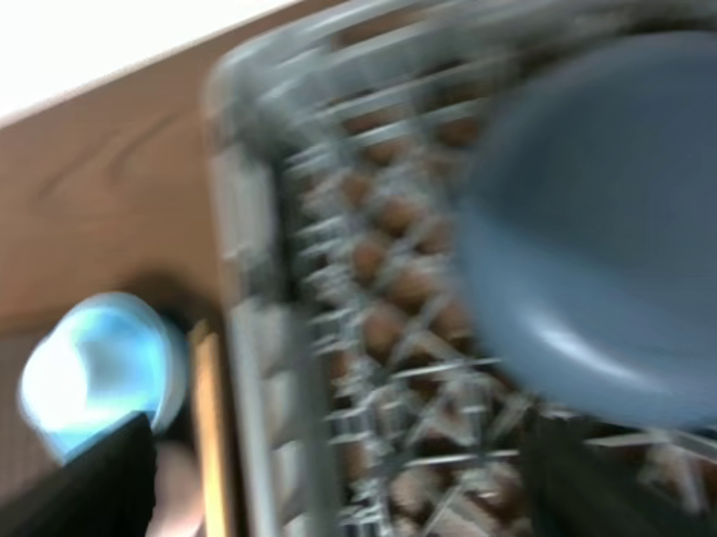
Compared with the fingertips, the bowl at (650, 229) sits off to the side by 5.5 in right.
Measured along the approach axis, the fingertips are short of the bowl by 5.2 in.
